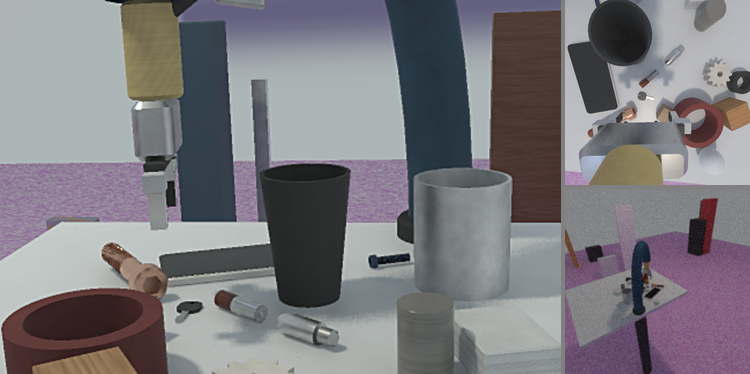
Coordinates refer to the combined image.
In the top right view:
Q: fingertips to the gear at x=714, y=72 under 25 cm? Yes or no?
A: Yes.
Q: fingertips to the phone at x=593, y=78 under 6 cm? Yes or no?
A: No.
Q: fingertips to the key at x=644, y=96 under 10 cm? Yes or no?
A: Yes.
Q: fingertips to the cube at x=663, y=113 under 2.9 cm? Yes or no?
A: No.
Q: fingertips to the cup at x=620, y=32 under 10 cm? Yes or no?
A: No.
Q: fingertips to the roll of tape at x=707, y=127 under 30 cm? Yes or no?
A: Yes.
